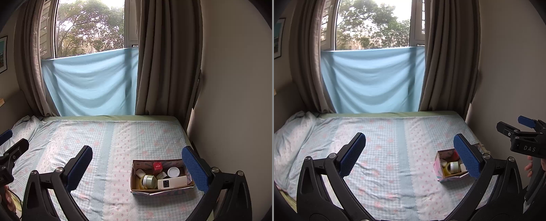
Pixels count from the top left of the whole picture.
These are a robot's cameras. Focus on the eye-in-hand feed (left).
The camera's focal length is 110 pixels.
<question>Estimate the distance from the camera to point (x=141, y=150).
A: 68.6 cm
B: 106.0 cm
C: 163.6 cm</question>
<answer>A</answer>
<question>Estimate the distance from the camera to point (x=133, y=164).
A: 155.2 cm
B: 50.2 cm
C: 88.3 cm
D: 272.8 cm</question>
<answer>B</answer>
<question>Estimate the distance from the camera to the small red carton at (x=157, y=166).
A: 79.4 cm
B: 48.0 cm
C: 131.3 cm
D: 217.2 cm</question>
<answer>B</answer>
<question>Estimate the distance from the camera to the round white lid at (x=173, y=172).
A: 48.6 cm
B: 30.6 cm
C: 19.2 cm</question>
<answer>A</answer>
<question>Estimate the distance from the camera to the tape roll at (x=149, y=182).
A: 7.8 cm
B: 42.4 cm
C: 24.1 cm
D: 13.7 cm</question>
<answer>B</answer>
